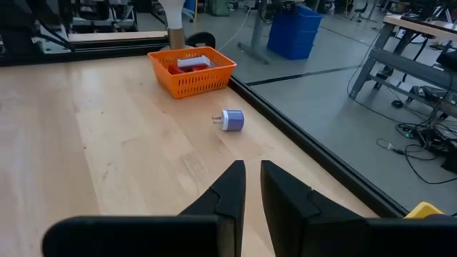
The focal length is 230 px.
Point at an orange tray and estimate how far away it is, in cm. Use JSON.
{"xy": [191, 83], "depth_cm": 44.6}
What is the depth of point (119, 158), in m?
0.32
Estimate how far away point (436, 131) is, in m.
2.01
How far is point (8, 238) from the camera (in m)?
0.22
